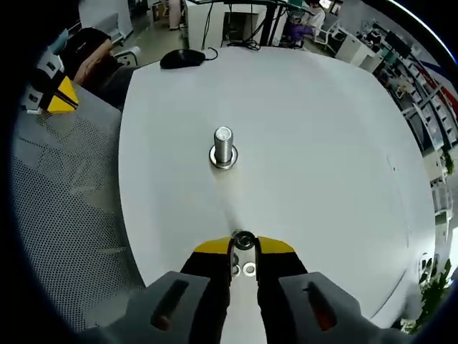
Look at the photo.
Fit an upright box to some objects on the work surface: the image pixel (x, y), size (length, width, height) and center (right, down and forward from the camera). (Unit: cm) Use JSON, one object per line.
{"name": "silver metal bolt", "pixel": [223, 155], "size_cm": [3.4, 2.6, 6.6], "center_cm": [-0.6, -2.4, 17.2]}

